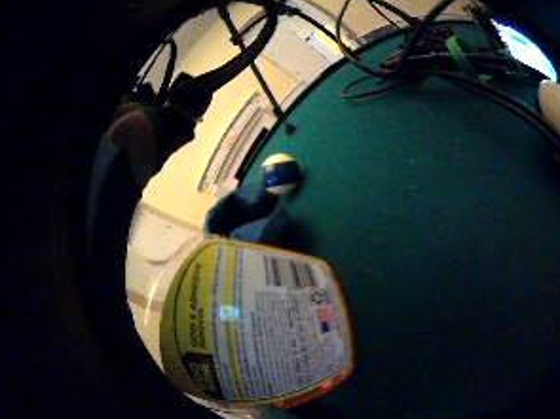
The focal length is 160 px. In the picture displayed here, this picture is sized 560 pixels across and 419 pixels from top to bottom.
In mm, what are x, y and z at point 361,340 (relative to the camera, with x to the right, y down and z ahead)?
(44, 86, 67)

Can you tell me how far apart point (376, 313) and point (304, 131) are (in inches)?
15.24

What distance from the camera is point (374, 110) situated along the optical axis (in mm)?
149

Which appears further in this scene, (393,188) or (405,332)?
(393,188)

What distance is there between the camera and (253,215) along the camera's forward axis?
0.870ft

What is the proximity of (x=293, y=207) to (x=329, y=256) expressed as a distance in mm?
106

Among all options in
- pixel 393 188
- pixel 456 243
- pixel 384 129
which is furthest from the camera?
pixel 384 129

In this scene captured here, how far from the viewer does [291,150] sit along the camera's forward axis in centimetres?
36.2

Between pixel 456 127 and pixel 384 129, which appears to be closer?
pixel 456 127

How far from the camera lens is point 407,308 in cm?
5.3

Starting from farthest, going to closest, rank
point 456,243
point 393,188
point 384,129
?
1. point 384,129
2. point 393,188
3. point 456,243

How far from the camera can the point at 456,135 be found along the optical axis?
5.0cm

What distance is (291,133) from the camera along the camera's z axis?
1.565ft

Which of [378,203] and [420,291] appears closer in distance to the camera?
[420,291]

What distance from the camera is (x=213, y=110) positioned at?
249.7 cm

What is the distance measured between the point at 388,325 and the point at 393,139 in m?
0.15

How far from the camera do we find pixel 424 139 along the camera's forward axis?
0.253 ft

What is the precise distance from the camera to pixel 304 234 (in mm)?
170

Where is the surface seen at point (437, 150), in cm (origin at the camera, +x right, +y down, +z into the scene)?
(10.8, -4.6, 6.5)

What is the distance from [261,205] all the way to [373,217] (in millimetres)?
188

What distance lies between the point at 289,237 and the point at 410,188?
15.0 cm

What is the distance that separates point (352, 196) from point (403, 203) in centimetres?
5.1

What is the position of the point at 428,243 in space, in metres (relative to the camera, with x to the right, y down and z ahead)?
(0.080, 0.020, 0.057)
